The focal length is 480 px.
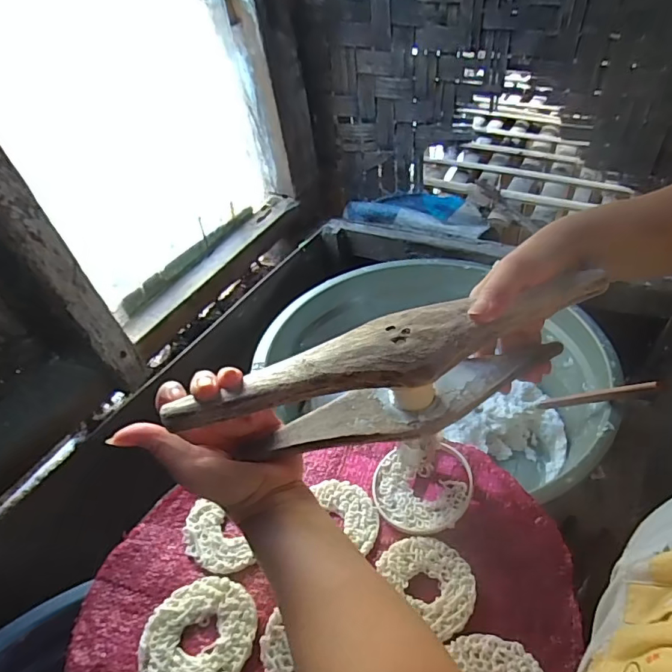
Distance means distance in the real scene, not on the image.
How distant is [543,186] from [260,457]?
82.0cm

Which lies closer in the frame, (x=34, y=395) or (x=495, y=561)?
(x=495, y=561)

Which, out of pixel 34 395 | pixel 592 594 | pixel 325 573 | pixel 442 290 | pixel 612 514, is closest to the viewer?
pixel 325 573

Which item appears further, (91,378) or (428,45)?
(428,45)

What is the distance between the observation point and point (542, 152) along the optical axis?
101.1cm

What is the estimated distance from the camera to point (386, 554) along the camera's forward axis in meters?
0.361

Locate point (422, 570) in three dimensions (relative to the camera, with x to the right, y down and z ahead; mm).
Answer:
(69, 186, 351)

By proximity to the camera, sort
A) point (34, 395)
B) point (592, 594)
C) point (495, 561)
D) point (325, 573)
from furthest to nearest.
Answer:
point (34, 395), point (592, 594), point (495, 561), point (325, 573)

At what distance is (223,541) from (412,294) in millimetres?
453

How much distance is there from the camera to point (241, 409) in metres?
0.316

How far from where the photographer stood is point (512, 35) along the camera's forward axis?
677 mm

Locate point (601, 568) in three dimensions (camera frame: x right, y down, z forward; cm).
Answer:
(28.5, 25.0, 45.2)

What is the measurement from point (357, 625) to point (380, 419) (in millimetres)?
145

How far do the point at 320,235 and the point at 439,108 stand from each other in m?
0.279

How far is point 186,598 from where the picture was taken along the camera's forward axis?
35.9cm

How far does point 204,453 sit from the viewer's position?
1.110 ft

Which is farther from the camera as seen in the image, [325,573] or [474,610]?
[474,610]

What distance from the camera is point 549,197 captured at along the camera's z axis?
872 millimetres

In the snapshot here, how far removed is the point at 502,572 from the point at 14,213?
0.530m

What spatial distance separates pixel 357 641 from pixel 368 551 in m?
0.141

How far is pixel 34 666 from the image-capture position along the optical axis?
15.18 inches

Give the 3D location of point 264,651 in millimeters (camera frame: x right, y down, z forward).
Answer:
(-49, 225, 323)

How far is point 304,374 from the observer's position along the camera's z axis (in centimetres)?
31.6
